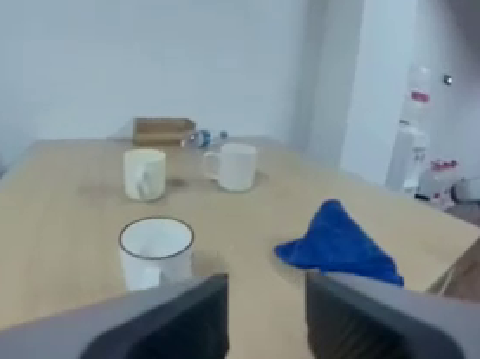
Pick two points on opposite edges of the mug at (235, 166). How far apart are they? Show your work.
Physical size ≈ 13.2 cm
Edges: (202, 163), (256, 169)
Apparent size = √((256 − 202)² + (169 − 163)²) = 54 px
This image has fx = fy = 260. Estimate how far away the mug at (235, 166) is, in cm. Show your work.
Distance from the camera = focal length × physical size / apparent size = 260 × 13.2 / 54 = 63.6 cm
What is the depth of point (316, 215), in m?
0.420
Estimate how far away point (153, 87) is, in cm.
97.9
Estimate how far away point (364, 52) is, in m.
1.159
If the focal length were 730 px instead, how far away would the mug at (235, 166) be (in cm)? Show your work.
Distance from the camera = focal length × physical size / apparent size = 730 × 13.2 / 54 = 178.4 cm
